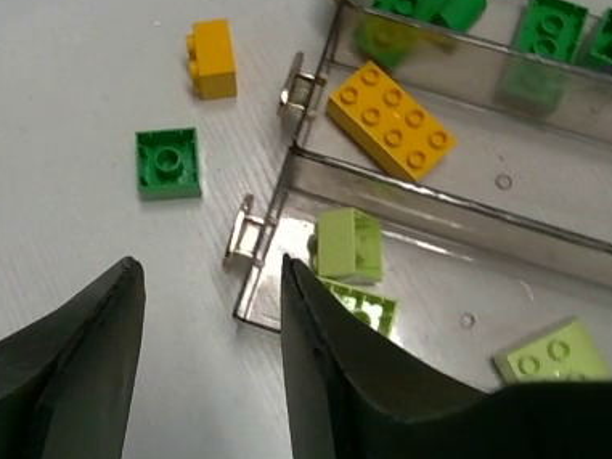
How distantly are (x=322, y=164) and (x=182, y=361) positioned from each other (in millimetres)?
123

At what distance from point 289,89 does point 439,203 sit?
8.9cm

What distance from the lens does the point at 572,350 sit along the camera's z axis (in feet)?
1.03

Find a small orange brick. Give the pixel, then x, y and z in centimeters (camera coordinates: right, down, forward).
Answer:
(212,60), at (-4.9, -8.8, 32.2)

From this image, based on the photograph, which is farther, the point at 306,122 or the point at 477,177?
the point at 477,177

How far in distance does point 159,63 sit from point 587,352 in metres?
0.27

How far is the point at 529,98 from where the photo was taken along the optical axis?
1.108 ft

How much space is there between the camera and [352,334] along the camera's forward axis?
0.10 meters

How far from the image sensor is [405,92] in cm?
35.8

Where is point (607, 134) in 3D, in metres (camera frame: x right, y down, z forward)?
(0.160, -0.051, 0.350)

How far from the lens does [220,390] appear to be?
1.035 feet

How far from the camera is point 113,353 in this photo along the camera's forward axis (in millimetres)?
109

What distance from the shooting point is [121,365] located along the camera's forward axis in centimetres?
11.9

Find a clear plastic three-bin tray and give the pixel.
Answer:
(559, 231)

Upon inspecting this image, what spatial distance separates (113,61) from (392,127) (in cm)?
16.3

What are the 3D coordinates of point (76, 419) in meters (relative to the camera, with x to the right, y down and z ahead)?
(-0.032, 0.026, 0.085)

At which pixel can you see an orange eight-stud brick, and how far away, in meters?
[387,119], 0.331 meters

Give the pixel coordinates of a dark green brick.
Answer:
(166,162)

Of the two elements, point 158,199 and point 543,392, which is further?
point 158,199

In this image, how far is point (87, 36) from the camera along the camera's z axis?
353 mm

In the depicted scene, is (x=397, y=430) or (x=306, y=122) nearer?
(x=397, y=430)
